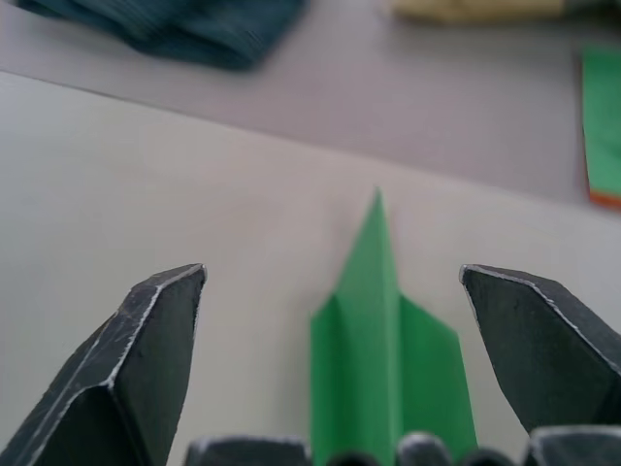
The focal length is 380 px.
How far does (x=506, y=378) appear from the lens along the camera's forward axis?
8.3 cm

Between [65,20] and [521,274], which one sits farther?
[65,20]

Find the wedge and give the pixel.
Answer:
(383,340)

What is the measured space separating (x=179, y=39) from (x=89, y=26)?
9.4cm

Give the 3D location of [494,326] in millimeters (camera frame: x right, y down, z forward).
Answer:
(43, 23, 87)

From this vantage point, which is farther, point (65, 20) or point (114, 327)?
point (65, 20)

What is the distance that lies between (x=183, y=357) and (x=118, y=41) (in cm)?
33.9

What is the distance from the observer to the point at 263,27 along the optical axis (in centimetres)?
31.2

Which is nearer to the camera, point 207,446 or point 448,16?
point 207,446

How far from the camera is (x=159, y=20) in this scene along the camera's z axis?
0.309m

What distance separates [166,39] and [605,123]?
13.67 inches

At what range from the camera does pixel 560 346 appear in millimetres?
66

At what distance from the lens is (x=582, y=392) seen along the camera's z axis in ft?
0.201

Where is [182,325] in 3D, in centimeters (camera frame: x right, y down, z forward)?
(-2.8, 2.1, 8.4)

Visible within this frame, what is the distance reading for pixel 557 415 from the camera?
2.62 inches

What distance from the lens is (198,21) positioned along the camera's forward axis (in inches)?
12.35

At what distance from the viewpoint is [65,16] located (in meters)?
0.325

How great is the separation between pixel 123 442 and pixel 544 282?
0.083 meters
